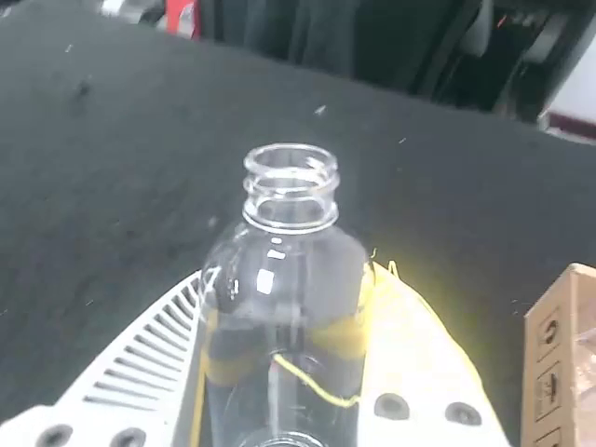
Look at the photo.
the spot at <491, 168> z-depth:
361 mm
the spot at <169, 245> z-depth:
286 mm
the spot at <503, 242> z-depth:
301 mm
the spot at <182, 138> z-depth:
374 mm
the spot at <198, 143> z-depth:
370 mm
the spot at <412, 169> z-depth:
357 mm
